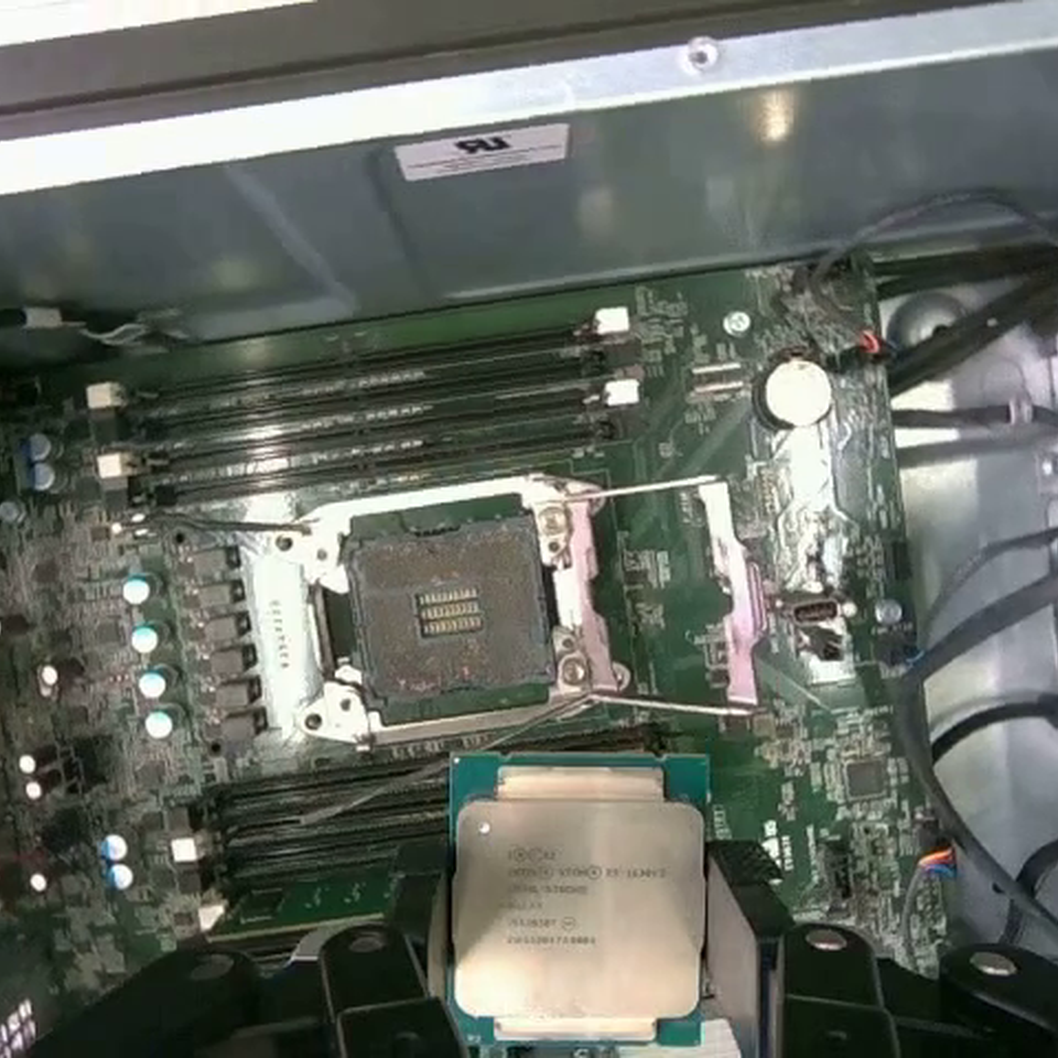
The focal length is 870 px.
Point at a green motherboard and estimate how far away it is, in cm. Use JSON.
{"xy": [91, 552], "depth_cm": 27.0}
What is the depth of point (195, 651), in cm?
27.1
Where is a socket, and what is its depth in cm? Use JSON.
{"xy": [450, 600], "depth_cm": 27.0}
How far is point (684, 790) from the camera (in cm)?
15.1
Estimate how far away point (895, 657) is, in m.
0.273
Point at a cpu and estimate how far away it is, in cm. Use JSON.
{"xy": [576, 895], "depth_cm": 14.6}
